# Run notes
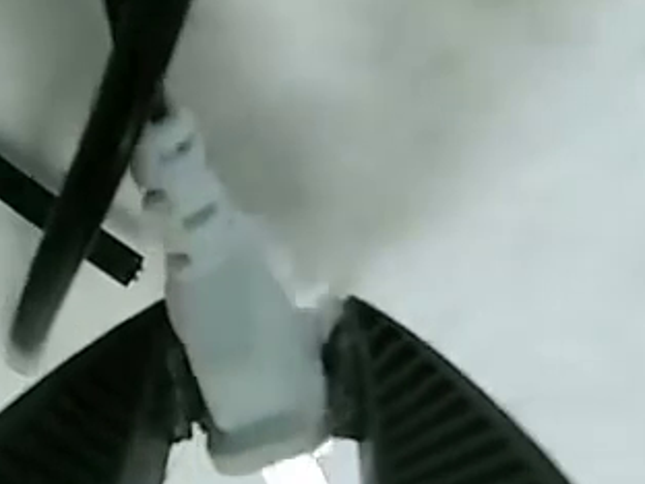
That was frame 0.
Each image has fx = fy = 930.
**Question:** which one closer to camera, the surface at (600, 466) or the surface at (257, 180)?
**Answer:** The surface at (257, 180).

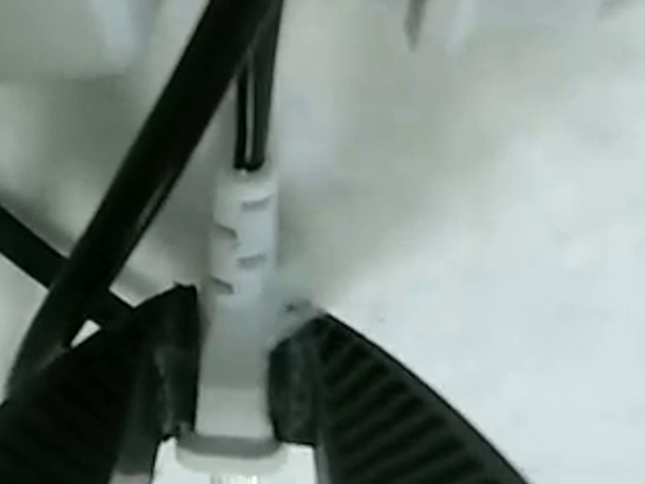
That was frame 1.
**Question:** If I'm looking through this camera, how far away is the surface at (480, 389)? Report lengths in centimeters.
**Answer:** 13.1 centimetres.

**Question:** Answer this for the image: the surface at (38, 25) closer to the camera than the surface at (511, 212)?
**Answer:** Yes.

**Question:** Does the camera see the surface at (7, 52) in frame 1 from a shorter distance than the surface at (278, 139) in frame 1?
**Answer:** Yes.

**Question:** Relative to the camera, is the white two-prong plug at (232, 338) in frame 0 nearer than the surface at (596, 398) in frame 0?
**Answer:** Yes.

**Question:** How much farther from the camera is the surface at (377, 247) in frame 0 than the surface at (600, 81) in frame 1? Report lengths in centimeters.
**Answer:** 2.9 centimetres.

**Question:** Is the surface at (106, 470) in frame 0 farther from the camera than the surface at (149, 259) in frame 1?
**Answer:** No.

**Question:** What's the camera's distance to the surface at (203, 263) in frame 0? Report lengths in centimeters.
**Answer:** 11.1 centimetres.

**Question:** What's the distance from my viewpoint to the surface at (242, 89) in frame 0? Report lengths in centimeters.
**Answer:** 11.1 centimetres.

